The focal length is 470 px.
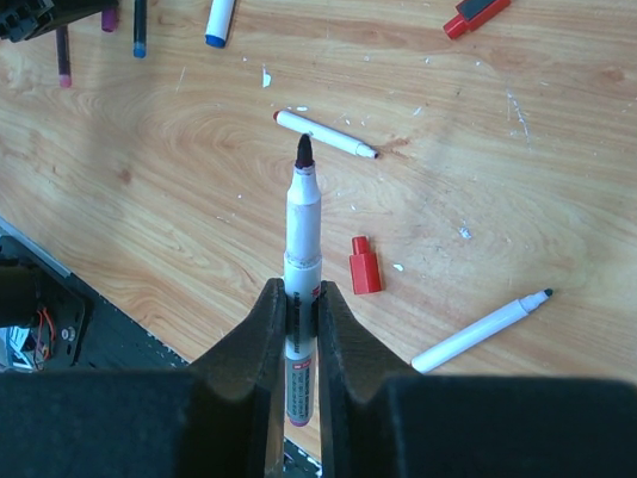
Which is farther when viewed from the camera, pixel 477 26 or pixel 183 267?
pixel 183 267

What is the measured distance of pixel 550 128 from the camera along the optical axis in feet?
0.75

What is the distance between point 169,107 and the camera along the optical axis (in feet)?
1.27

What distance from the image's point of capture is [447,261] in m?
0.26

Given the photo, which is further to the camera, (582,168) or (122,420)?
(582,168)

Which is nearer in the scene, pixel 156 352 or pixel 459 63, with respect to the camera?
pixel 459 63

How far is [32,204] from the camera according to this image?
513 mm

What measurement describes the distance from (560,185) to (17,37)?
422mm

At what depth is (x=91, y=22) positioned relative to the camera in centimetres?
45.8

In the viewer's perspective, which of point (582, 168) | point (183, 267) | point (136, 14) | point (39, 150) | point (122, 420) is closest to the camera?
point (122, 420)

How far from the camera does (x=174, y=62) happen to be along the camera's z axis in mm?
385

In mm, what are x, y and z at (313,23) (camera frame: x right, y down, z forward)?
(-4, -145, 308)

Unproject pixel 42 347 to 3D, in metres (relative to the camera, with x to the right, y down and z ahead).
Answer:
(-0.287, 0.113, 0.475)

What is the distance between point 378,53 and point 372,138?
0.05m

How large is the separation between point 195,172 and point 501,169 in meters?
0.23

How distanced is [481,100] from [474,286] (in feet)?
0.33

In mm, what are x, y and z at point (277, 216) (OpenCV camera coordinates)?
(-28, -16, 320)

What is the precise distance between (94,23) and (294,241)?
1.507 ft

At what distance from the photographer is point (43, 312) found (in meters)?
0.47

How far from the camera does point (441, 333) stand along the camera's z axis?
0.26 metres

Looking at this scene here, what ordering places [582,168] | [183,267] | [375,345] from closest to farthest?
[375,345] < [582,168] < [183,267]

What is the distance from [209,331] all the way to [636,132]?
29.4cm

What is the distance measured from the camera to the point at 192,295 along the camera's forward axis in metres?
0.36
